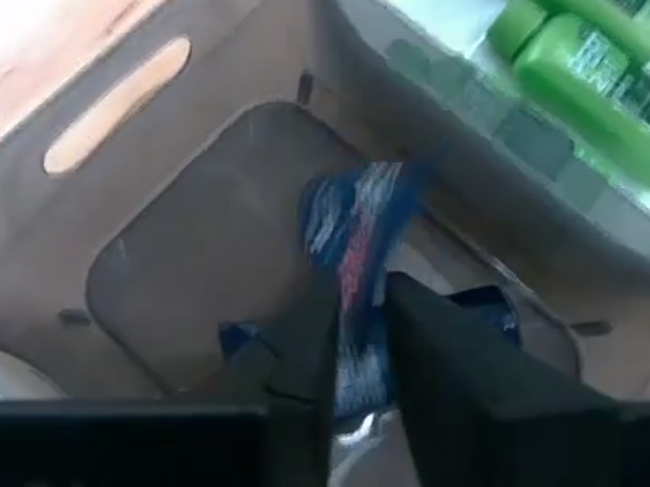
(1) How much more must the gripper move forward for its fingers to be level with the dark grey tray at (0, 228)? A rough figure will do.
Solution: 4 cm
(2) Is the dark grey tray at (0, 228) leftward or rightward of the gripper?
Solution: left
